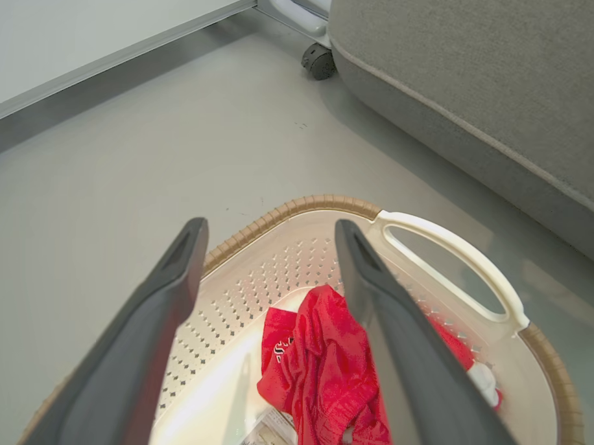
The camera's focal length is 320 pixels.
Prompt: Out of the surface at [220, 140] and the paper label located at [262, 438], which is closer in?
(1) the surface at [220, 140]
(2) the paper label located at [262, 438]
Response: (2)

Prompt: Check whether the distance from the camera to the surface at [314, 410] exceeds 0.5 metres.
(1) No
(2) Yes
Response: (1)

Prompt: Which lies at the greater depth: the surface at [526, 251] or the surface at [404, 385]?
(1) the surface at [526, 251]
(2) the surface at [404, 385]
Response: (1)

